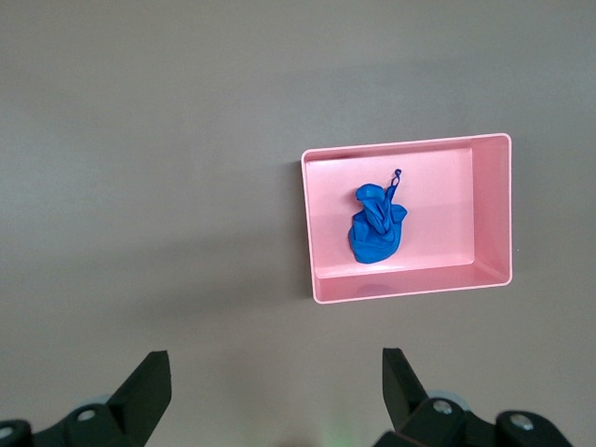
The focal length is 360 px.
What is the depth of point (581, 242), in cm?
67.1
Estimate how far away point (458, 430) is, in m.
0.095
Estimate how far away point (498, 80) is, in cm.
62.3
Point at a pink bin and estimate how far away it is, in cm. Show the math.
Position in the image: (453, 191)
Endpoints: (307, 227), (511, 210)
Apparent span = √((511 − 307)² + (227 − 210)²) = 205 px
Actual span ≈ 33.5 cm
Distance from the camera = focal length × actual span ÷ apparent span = 360 × 33.5 ÷ 205 = 58.8 cm
